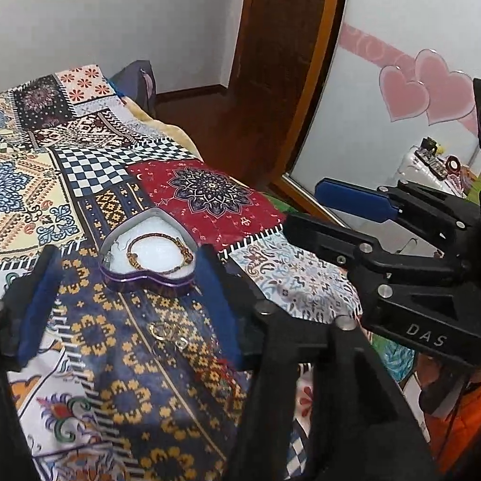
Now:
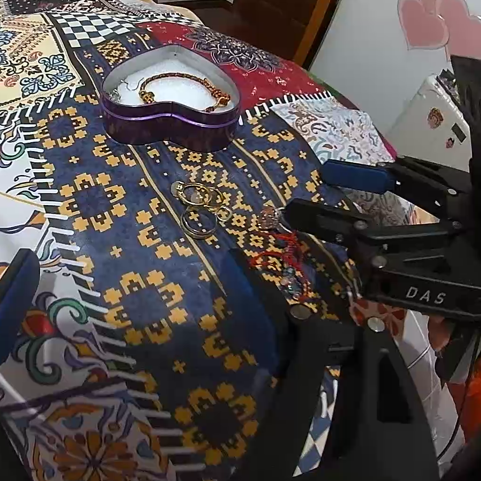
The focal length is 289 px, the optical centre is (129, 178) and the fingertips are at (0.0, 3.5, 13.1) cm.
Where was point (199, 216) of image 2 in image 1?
[164, 345]
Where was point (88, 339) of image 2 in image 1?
[90, 419]
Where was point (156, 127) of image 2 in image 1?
[137, 283]
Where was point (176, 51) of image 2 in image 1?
[157, 213]
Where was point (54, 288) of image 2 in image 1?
[69, 390]
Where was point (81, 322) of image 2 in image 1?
[86, 409]
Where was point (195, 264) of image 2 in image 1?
[159, 377]
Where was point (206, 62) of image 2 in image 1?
[179, 223]
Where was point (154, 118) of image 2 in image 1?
[136, 279]
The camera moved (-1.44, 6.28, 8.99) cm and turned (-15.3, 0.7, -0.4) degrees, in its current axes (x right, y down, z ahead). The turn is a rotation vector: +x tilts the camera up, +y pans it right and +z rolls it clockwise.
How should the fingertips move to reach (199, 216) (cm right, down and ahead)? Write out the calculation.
Same point in image 1: (164, 345)
Lens distortion: too large to triangulate
Depth by eye ≈ 17.0 cm
Right of the camera = (x - centre x) × depth / focal length = (199 - 129) × 17.0 / 289 = 4.1 cm
Down from the camera = (y - centre y) × depth / focal length = (216 - 178) × 17.0 / 289 = 2.2 cm
From the fingertips = (right, down, depth) - fingertips = (4.1, 2.2, 17.0) - (0.0, 3.5, 13.1) = (4.1, -1.3, 3.9) cm
Between the fingers? no
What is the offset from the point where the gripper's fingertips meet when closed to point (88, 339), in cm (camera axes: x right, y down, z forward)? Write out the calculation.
Same point in image 1: (90, 419)
Lens distortion: too large to triangulate
Depth by eye ≈ 11.2 cm
Right of the camera ≈ -1.8 cm
Down from the camera ≈ 7.1 cm
From the fingertips = (right, down, depth) - fingertips = (-1.8, 7.1, 11.2) - (0.0, 3.5, 13.1) = (-1.8, 3.6, -1.9) cm
Between the fingers? no
